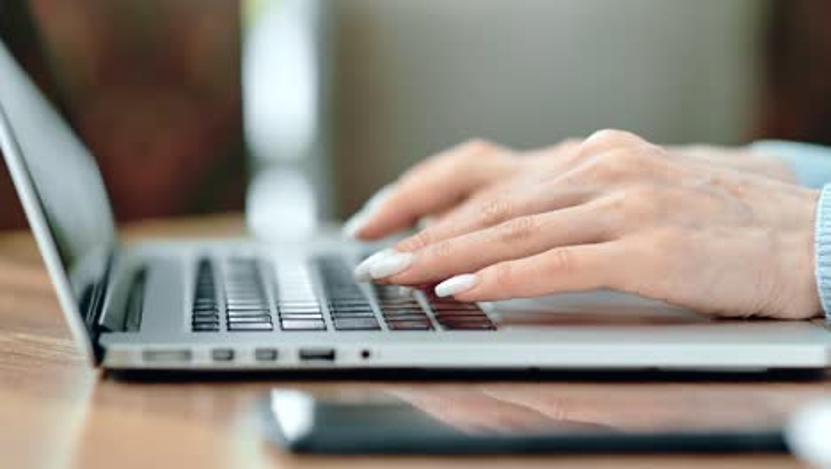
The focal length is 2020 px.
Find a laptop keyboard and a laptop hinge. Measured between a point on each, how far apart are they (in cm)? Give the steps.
Laptop keyboard: at (309, 306), depth ~ 76.3 cm
Laptop hinge: at (96, 306), depth ~ 73.1 cm
Gap across the image ~ 7.5 cm
Depth gap = 76.3 - 73.1 = 3.2 cm
Distance = sqrt(gap across the image**2 + depth gap**2) = sqrt(7.5**2 + 3.2**2) = 8.2 cm
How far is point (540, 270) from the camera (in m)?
0.757
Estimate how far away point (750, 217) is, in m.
0.803
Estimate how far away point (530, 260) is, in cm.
76.0
